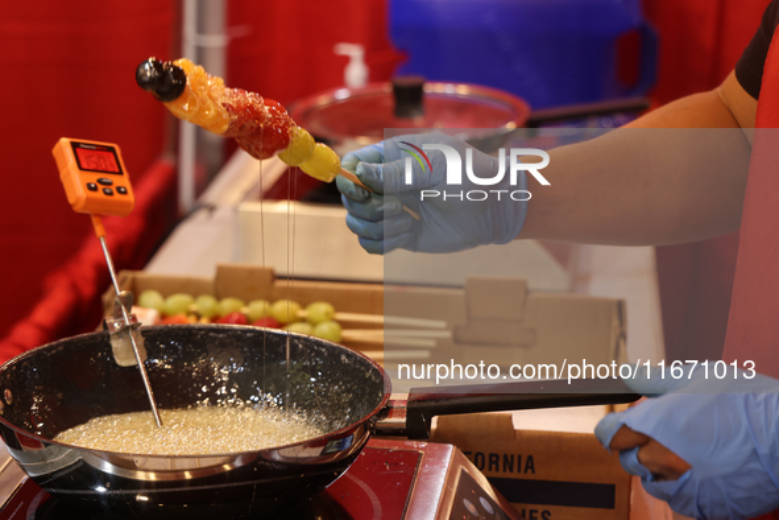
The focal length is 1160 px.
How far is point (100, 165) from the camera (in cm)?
83.7
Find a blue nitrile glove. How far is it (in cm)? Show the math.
Location: (430, 209)
Opposite edges: (338, 186), (526, 209)
Size in the image = √((526 - 338)² + (209 - 186)²) = 189 px
Actual size ≈ 15.3 cm
Depth = focal length × actual size / size in the image = 1160 × 15.3 / 189 = 93.9 cm
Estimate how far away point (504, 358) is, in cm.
106.2
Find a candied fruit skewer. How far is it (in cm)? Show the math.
Location: (239, 116)
Opposite edges: (139, 66), (365, 188)
Size in the image = √((365 - 139)² + (188 - 66)²) = 257 px
Actual size ≈ 17.8 cm
Depth = focal length × actual size / size in the image = 1160 × 17.8 / 257 = 80.3 cm
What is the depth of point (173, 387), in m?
0.87
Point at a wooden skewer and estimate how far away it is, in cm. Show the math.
Location: (385, 320)
Opposite edges: (298, 313), (447, 325)
Size in the image = √((447 - 298)² + (325 - 313)²) = 149 px
Actual size ≈ 14.0 cm
Depth = focal length × actual size / size in the image = 1160 × 14.0 / 149 = 109.0 cm
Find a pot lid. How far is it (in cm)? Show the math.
Location: (409, 110)
Opposite edges: (290, 112), (527, 107)
Size in the image = √((527 - 290)² + (112 - 107)²) = 237 px
Actual size ≈ 27.2 cm
Depth = focal length × actual size / size in the image = 1160 × 27.2 / 237 = 133.1 cm
